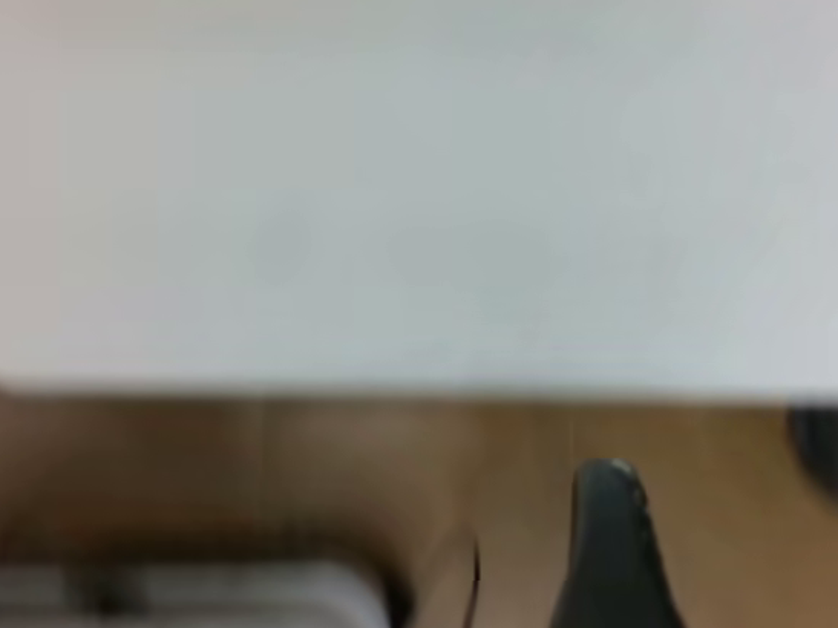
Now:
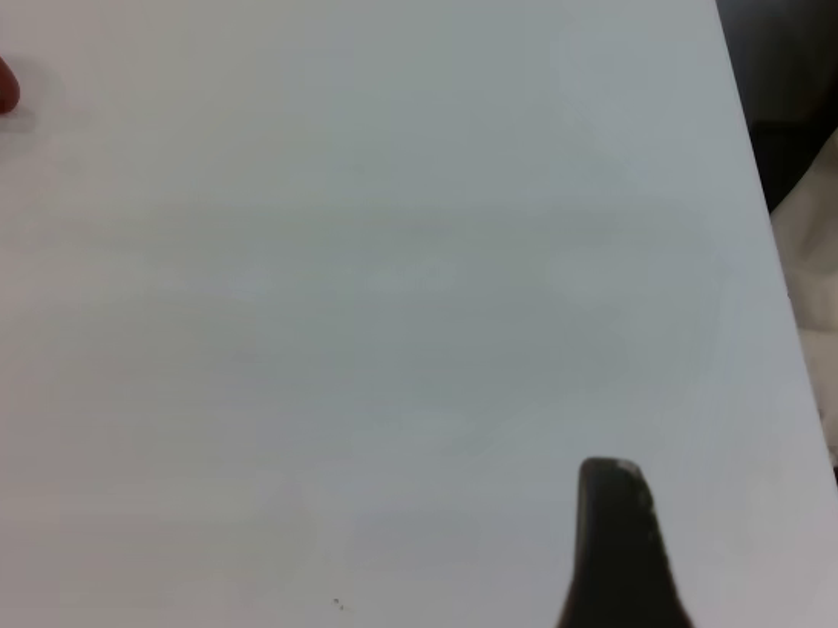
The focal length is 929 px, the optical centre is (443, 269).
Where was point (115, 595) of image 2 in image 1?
[117, 299]
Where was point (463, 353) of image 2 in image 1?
[504, 52]
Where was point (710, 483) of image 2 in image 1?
[766, 218]
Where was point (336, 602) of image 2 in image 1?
[351, 321]
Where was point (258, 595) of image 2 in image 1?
[269, 308]
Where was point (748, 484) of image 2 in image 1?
[808, 222]
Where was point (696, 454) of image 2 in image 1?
[756, 185]
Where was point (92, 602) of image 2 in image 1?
[93, 306]
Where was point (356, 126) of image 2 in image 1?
out of view
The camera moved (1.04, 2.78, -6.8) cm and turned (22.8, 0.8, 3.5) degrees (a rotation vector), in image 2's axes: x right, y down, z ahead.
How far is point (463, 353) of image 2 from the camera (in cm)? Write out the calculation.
In image 1: (504, 52)
Lens distortion: small
Without the rotation = (504, 52) rotated by (-22.8, -0.8, -3.5) degrees = (488, 424)
Parallax in y = 424 - 353 = 71 px
Pixels from centre = 424 - 269 = 155 px
Depth = (focal length * move down - pixels from centre * move ahead) / parallax = (929 * 2.78 - 155 * (-6.8)) / 71 = (2582.62 - (-1054)) / 71 = 3636.62 / 71 = 51.2 cm
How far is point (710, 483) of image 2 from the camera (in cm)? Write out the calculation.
In image 1: (766, 218)
Lens distortion: small
Without the rotation = (766, 218) rotated by (-22.8, -0.8, -3.5) degrees = (777, 579)
Parallax in y = 579 - 483 = 96 px
Pixels from centre = 579 - 269 = 310 px
Depth = (focal length * move down - pixels from centre * move ahead) / parallax = (929 * 2.78 - 310 * (-6.8)) / 96 = (2582.62 - (-2108)) / 96 = 4690.62 / 96 = 48.9 cm
